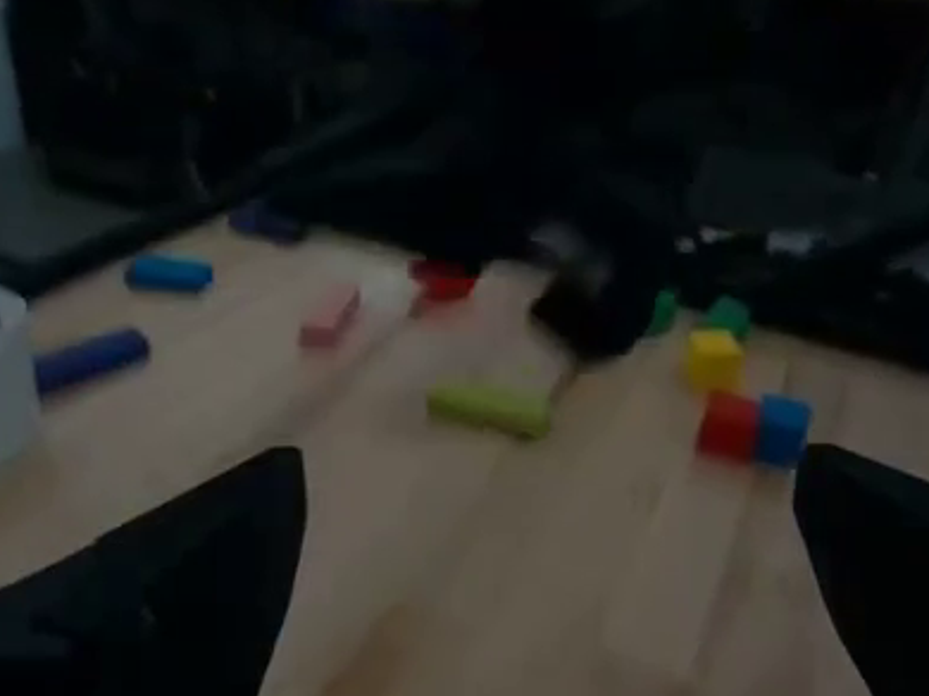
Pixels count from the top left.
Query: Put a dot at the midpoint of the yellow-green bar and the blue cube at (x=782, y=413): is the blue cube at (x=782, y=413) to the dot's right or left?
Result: right
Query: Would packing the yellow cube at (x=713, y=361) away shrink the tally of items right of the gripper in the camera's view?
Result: yes
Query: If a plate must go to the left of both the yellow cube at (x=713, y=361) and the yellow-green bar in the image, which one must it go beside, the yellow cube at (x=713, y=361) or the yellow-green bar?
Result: the yellow-green bar
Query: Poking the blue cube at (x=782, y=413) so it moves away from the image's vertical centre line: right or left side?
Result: left
